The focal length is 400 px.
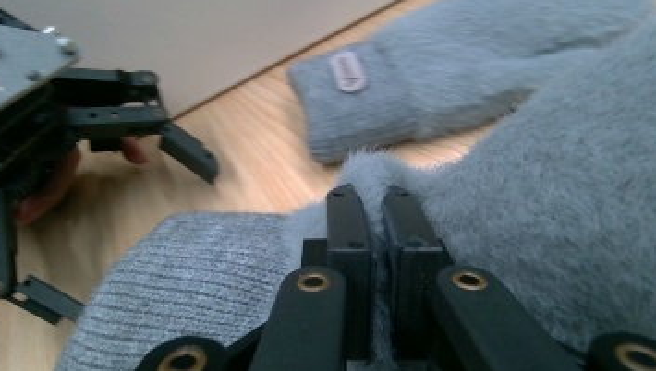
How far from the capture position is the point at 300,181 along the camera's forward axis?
0.769 feet

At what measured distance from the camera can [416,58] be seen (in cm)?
22.9

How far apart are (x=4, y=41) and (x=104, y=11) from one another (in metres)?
0.083

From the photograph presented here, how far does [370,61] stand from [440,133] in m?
0.059

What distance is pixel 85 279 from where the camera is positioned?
22.5cm

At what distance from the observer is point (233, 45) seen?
0.291 m

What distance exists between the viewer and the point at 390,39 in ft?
0.789

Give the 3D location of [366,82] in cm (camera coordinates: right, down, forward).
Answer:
(2.2, -5.9, 22.8)

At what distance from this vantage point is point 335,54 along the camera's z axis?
0.246 metres

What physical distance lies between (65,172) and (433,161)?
21.9 centimetres

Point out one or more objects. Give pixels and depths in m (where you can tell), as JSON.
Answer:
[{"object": "box wall", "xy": [220, 23], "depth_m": 0.277}, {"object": "ribbed cuff", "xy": [193, 290]}]

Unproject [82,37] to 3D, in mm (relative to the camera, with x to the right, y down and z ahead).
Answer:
(-149, -90, 244)

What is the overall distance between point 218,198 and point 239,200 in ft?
0.046

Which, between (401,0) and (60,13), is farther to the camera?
(401,0)

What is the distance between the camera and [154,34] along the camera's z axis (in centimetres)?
26.2

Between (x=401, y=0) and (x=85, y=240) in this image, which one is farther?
(x=401, y=0)

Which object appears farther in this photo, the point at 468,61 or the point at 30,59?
the point at 468,61

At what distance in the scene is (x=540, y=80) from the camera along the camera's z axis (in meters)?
0.210
